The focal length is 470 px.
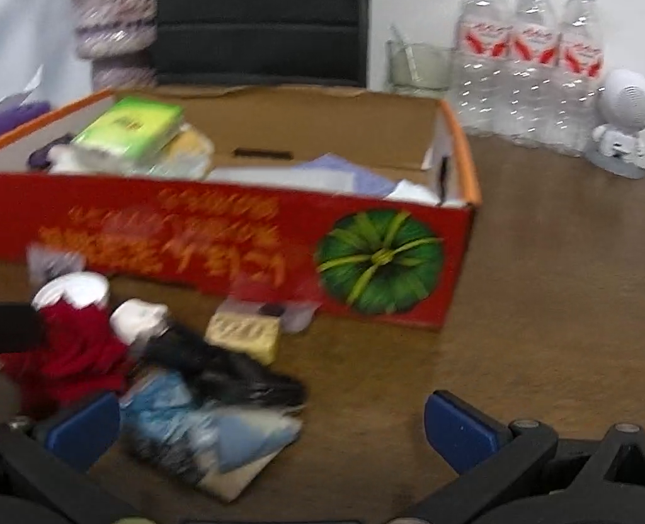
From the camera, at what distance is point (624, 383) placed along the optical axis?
20.6cm

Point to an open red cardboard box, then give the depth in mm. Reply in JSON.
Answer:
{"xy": [208, 237], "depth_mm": 229}

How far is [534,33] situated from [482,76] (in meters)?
0.089

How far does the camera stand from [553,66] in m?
0.489

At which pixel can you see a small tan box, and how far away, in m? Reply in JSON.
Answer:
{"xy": [243, 333], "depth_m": 0.212}

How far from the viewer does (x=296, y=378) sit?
20.6cm

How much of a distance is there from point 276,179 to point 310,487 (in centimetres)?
16.4

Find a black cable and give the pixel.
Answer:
(227, 371)

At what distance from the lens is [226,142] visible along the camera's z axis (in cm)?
44.2

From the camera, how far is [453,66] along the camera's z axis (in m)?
0.531

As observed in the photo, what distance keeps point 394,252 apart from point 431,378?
0.199ft

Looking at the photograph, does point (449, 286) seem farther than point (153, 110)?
No

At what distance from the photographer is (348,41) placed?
474 mm

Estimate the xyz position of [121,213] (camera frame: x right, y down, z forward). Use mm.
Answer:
(-104, -26, 229)

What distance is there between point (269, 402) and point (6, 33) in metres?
0.898

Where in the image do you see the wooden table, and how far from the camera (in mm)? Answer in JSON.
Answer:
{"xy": [586, 301], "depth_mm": 267}

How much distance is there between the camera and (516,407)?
0.637 ft

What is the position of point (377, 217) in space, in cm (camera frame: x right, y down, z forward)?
(2.4, -2.0, 20.6)

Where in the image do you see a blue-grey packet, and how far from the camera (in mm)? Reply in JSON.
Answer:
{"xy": [202, 433], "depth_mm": 154}

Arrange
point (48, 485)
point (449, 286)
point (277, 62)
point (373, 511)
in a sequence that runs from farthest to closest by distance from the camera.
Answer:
point (277, 62)
point (449, 286)
point (373, 511)
point (48, 485)

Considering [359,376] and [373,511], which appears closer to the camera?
[373,511]

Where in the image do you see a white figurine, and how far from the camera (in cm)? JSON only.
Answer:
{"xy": [620, 125], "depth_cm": 49.5}

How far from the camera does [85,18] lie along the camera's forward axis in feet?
1.644
